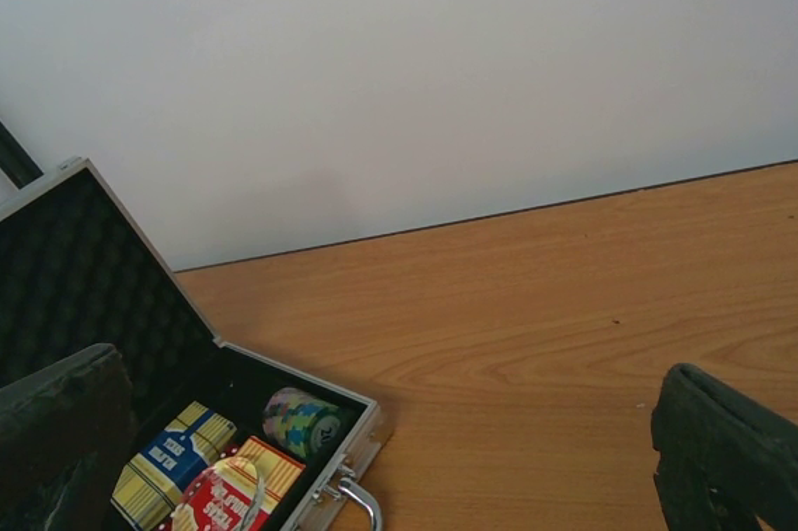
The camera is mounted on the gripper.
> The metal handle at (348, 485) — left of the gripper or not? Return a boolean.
True
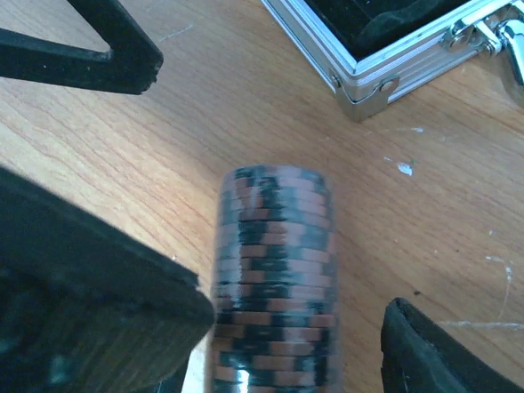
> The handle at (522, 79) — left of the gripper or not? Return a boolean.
False
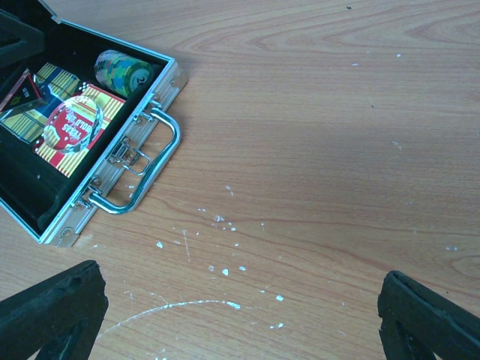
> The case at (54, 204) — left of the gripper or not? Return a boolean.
True
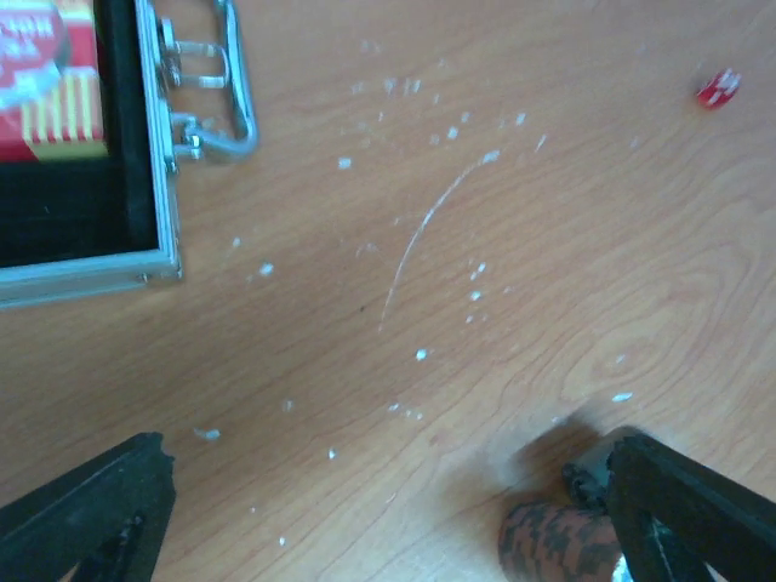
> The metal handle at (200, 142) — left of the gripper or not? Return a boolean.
True
